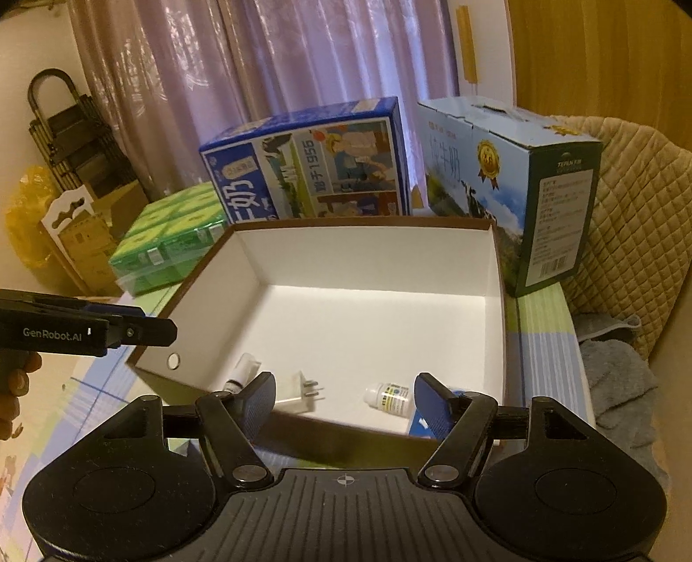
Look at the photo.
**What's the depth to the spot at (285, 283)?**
Roughly 48.1 centimetres

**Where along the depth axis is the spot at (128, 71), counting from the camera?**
Roughly 112.4 centimetres

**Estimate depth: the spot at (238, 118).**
Roughly 124.8 centimetres

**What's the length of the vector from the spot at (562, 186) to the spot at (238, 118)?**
Roughly 133.0 centimetres

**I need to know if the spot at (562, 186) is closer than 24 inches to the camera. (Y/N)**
Y

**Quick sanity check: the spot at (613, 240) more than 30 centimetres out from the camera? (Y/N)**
Y

